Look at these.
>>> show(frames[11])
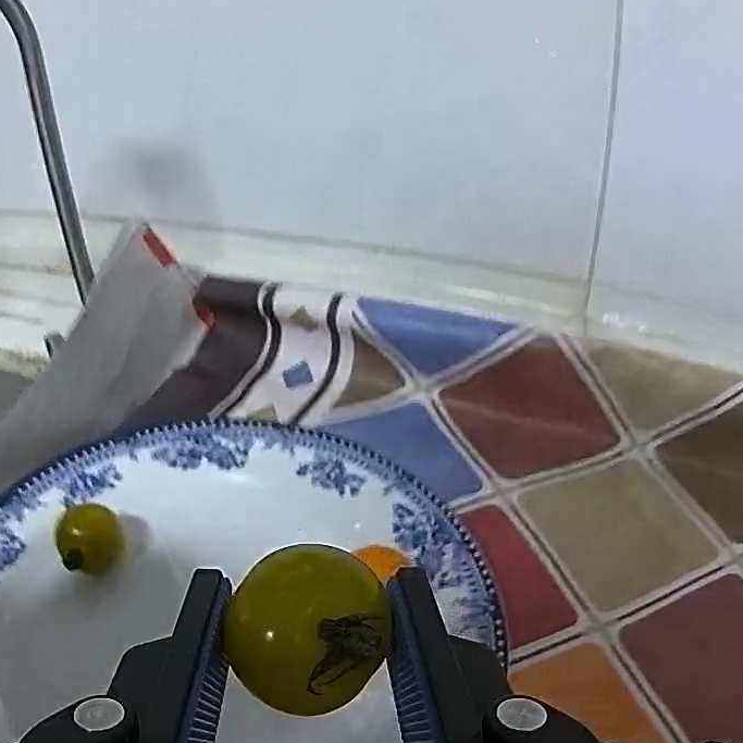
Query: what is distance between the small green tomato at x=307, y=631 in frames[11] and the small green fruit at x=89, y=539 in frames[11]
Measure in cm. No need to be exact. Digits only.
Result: 16
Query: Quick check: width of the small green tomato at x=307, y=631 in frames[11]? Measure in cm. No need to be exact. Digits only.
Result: 3
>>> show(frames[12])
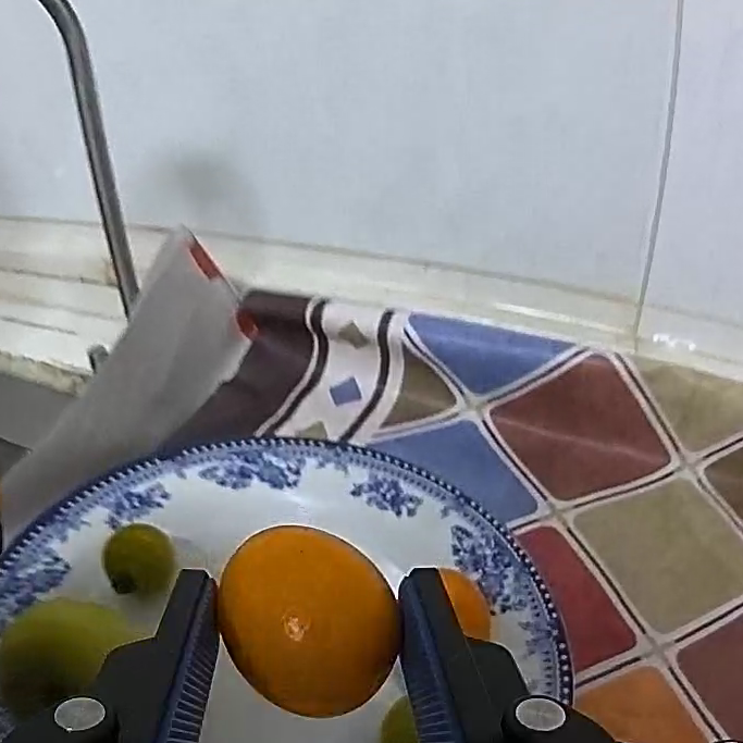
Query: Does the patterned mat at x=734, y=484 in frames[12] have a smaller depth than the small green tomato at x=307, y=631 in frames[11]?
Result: no
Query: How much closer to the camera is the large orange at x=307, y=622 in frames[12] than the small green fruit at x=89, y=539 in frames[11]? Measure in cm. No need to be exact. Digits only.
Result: 13
